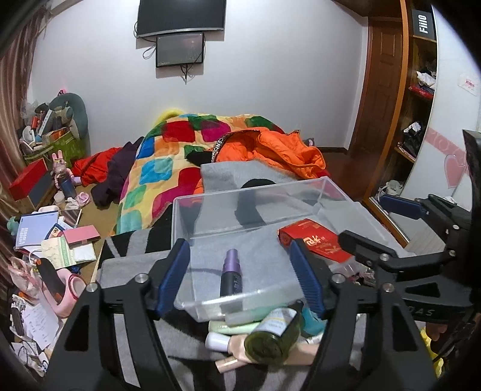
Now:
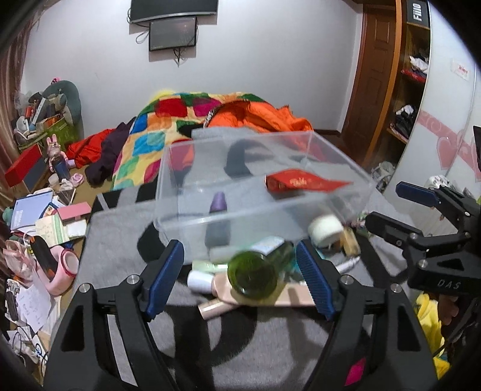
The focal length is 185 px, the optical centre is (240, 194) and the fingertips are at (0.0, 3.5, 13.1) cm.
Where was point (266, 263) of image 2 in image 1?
[279, 343]
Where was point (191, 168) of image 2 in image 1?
[202, 215]
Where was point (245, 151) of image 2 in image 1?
[256, 195]
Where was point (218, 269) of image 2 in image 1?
[233, 331]
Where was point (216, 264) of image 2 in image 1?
[231, 327]
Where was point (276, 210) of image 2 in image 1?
[290, 286]
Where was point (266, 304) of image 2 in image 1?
[277, 364]
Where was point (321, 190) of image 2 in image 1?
[334, 256]
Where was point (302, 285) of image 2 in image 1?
[310, 343]
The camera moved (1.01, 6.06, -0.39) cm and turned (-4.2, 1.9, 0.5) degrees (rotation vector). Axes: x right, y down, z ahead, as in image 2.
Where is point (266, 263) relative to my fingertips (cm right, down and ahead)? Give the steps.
Same point in image 1: (279, 343)
Lens distortion: too large to triangulate
Depth by eye ~ 12.1 cm
Right of the camera ~ 1.8 cm
Down from the camera ~ 4.8 cm
From the fingertips = (right, down, depth) - fingertips = (1.8, 4.8, 12.1) - (0.0, 3.5, 13.1) = (1.8, 1.3, -1.0) cm
If I closed now, would that point be between the fingertips? yes
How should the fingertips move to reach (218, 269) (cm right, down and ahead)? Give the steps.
Same point in image 1: (233, 331)
Lens distortion: too large to triangulate
Depth by eye ~ 17.6 cm
Right of the camera ~ -2.3 cm
Down from the camera ~ 7.7 cm
From the fingertips = (right, down, depth) - fingertips = (-2.3, 7.7, 17.6) - (0.0, 3.5, 13.1) = (-2.3, 4.2, 4.5) cm
If I closed now, would that point be between the fingertips? no
